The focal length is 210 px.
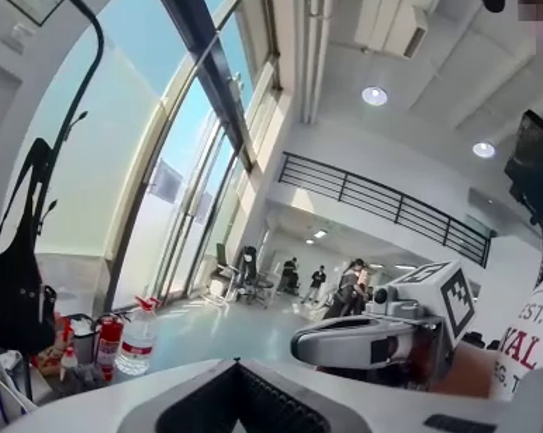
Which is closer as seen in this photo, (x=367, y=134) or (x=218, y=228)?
(x=218, y=228)

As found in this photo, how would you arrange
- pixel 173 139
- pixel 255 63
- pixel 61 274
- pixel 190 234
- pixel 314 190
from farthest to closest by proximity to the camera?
pixel 314 190
pixel 255 63
pixel 190 234
pixel 173 139
pixel 61 274

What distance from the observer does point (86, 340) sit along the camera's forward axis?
75.1 centimetres

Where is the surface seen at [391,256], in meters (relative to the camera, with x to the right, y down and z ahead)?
(3.405, 1.015, 5.663)

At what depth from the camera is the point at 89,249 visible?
1.099 metres

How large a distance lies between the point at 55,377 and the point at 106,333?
0.413 metres

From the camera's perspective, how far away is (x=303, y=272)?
20.581 feet

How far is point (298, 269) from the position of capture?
6275mm

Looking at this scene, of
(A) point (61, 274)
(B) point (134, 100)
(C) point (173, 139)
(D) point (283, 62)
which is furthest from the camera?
(D) point (283, 62)

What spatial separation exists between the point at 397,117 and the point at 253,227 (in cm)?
477.7

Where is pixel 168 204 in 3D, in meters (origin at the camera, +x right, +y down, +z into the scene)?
(-0.976, -0.139, 1.889)

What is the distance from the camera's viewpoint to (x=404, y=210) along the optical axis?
5071 mm

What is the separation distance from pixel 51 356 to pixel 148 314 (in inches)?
24.30

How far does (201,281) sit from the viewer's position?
3271 millimetres

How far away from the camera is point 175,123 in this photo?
65.71 inches

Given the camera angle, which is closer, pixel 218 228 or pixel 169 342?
pixel 169 342

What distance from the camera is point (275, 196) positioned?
510.3cm

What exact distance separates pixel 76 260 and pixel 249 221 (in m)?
3.221

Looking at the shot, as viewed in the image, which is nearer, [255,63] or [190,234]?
[190,234]

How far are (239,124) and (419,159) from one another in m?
4.948

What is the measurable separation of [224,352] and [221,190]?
2.157 meters

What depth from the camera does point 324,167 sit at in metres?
5.214

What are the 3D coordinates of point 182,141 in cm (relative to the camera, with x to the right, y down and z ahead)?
(-79.8, -72.2, 184.8)
